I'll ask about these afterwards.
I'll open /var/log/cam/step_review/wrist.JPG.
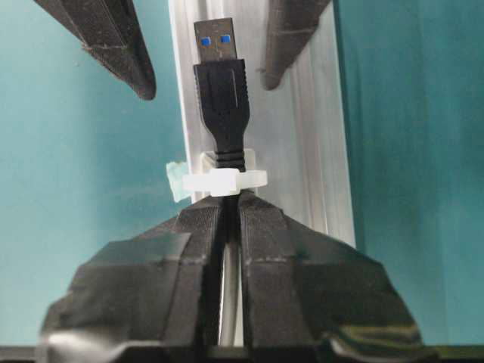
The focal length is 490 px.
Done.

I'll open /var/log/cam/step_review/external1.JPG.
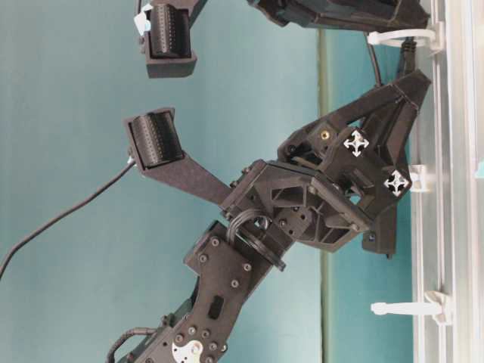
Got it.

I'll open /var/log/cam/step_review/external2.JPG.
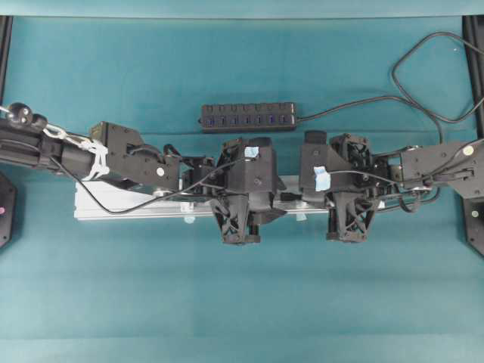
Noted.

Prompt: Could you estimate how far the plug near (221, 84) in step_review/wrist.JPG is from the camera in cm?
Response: 15.3 cm.

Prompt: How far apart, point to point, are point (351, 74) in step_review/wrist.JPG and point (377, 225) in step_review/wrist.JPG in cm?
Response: 6.6 cm.

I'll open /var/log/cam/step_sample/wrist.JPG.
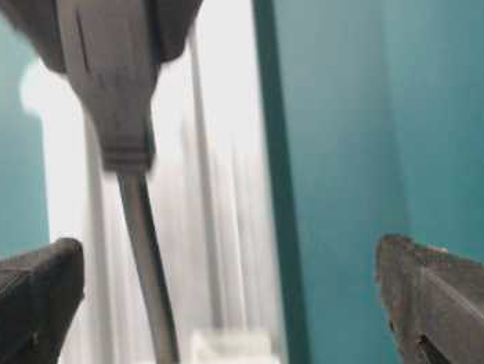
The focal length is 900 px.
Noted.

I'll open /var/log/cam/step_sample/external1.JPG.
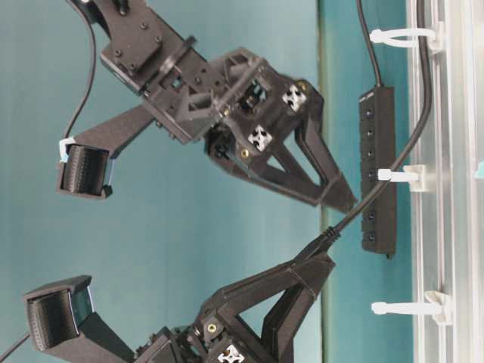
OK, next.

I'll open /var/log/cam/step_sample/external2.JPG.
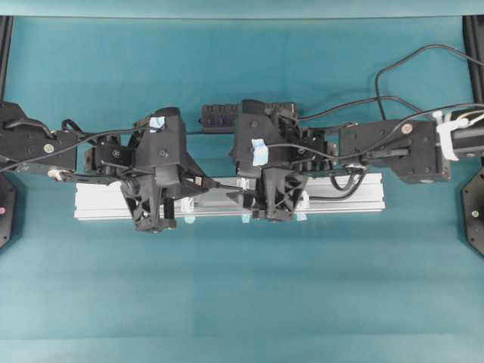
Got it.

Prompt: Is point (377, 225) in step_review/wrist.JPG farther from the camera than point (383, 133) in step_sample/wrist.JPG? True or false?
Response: False.

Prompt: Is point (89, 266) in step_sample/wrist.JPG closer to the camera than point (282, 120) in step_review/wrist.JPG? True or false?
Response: False.

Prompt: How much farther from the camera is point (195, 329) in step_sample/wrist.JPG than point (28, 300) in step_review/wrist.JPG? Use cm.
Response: 3.6 cm.

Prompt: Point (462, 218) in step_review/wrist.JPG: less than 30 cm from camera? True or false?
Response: True.

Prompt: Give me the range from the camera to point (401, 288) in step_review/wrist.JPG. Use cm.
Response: 21.8 cm.

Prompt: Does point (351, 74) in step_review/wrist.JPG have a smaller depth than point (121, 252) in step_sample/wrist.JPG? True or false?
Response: True.

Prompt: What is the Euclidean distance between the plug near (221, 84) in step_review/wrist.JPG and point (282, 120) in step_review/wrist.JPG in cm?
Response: 4.1 cm.

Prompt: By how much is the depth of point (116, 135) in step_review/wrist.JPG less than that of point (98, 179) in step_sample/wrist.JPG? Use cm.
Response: 4.8 cm.

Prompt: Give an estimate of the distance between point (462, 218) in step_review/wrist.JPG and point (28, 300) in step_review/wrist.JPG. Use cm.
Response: 19.2 cm.

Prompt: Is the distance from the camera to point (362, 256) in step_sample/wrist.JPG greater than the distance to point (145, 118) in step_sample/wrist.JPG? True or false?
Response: True.

